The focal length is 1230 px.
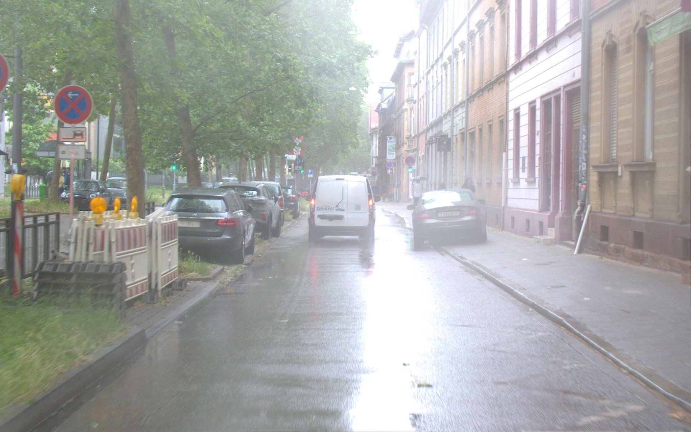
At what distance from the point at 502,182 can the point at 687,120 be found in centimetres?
2238

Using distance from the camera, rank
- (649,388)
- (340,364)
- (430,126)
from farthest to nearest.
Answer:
1. (430,126)
2. (340,364)
3. (649,388)

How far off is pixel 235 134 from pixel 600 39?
11.4 metres

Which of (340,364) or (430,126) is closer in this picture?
(340,364)

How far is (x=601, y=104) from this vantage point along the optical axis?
24.2 metres

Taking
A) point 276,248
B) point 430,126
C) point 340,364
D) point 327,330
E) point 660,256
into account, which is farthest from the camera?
point 430,126

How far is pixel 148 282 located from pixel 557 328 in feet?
18.6

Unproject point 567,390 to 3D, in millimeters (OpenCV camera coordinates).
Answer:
(1712, 1357, 9427)

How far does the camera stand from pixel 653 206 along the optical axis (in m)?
20.1

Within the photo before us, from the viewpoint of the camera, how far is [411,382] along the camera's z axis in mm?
9873

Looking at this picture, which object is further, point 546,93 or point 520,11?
point 520,11

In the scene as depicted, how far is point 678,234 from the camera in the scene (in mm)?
18228

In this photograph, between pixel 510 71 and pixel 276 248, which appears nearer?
pixel 276 248

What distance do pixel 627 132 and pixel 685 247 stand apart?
445cm

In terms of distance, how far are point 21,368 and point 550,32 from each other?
24334 millimetres

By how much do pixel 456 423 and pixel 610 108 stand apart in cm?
1617

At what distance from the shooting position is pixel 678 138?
60.6 feet

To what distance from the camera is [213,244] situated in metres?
23.5

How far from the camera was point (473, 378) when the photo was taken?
32.6 feet

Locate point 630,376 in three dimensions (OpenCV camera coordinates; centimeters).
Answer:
(233, 132, 998)

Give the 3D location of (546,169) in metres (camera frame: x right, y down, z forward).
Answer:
(5.11, -1.06, 30.95)

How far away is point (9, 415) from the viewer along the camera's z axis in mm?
7475

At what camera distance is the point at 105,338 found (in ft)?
36.3
